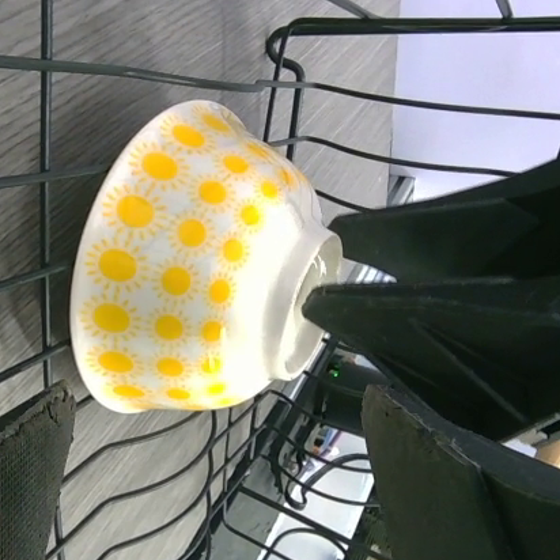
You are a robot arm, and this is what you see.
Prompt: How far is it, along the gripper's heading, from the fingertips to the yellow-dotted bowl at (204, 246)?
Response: Around 0.031 meters

